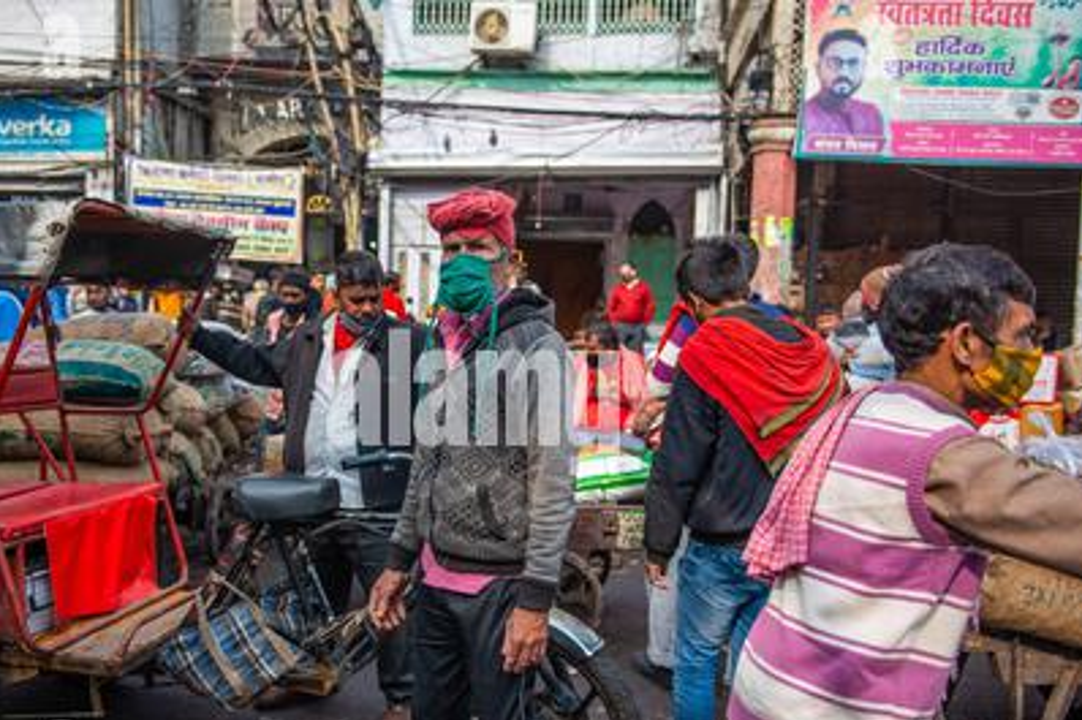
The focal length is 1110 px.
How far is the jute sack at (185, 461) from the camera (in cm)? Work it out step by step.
Edge pixels: (174, 431), (203, 484)
Real size ≈ 40.7 cm
Apparent size = √((203 − 174)² + (484 − 431)²) = 60 px
Depth = focal length × real size / apparent size = 1110 × 40.7 / 60 = 753.0 cm
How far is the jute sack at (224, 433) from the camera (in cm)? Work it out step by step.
Edge pixels: (216, 414), (237, 452)
Real size ≈ 35.1 cm
Apparent size = √((237 − 216)² + (452 − 414)²) = 43 px
Depth = focal length × real size / apparent size = 1110 × 35.1 / 43 = 906.1 cm
